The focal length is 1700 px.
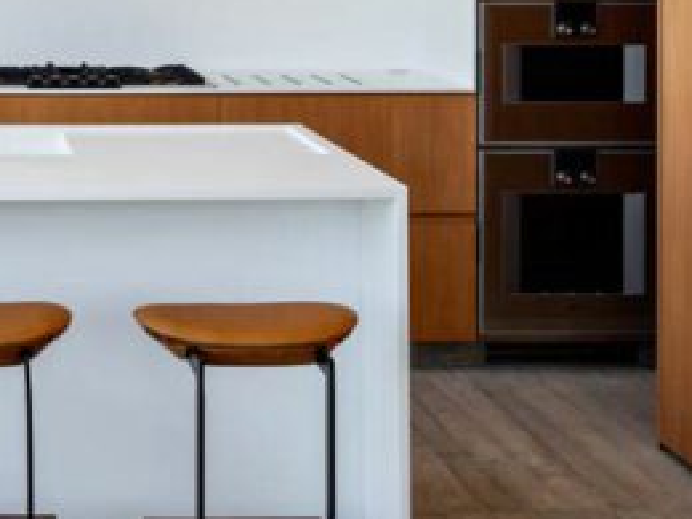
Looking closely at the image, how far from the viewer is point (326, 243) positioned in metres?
3.47

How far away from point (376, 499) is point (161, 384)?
0.48 metres

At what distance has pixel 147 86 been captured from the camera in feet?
17.9

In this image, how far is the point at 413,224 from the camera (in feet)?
18.3

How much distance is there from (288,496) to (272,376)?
25 centimetres

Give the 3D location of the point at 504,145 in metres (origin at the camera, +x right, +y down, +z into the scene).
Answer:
(0.48, -0.37, 5.61)

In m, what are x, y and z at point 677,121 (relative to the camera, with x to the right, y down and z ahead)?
(0.81, -0.35, 4.55)

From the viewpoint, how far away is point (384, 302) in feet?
11.0

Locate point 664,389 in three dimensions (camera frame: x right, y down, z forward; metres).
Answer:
(0.80, 0.33, 4.71)

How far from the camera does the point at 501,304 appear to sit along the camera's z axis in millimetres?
5675

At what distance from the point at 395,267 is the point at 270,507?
60 cm

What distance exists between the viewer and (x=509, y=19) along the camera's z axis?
18.3 ft

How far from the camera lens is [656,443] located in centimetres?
483

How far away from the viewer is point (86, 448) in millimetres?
3416

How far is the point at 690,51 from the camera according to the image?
4.47 m
